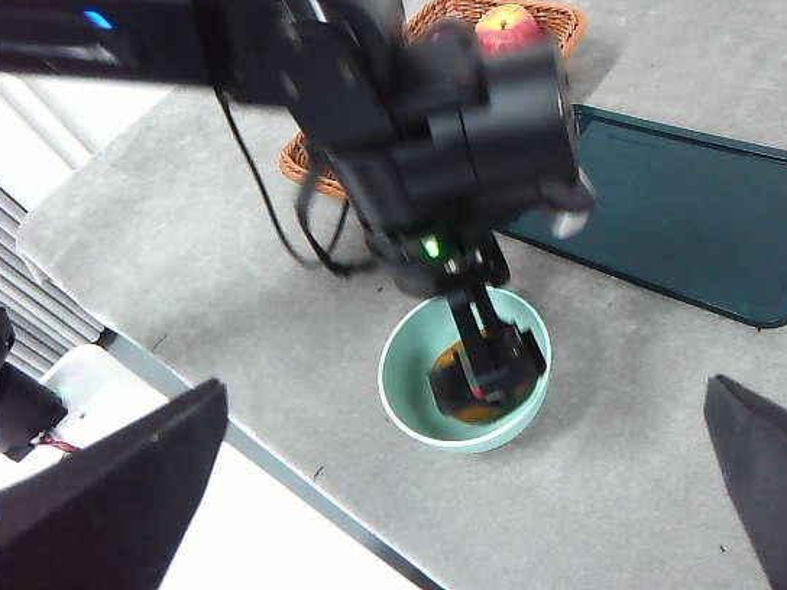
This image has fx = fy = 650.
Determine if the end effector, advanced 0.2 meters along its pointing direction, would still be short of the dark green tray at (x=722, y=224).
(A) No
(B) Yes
B
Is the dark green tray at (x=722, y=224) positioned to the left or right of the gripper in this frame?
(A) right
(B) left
A
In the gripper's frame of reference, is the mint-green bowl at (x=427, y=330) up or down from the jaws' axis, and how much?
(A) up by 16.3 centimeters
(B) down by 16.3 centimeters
B
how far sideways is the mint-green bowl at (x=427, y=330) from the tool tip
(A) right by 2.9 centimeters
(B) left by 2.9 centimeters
B
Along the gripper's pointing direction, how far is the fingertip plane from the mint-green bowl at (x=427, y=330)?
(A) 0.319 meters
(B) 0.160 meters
A
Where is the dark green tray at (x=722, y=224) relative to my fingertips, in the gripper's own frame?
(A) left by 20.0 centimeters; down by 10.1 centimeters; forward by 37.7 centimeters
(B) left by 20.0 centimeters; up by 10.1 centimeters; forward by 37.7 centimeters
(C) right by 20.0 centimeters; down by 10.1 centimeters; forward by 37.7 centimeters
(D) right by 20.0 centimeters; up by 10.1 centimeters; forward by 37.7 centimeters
C
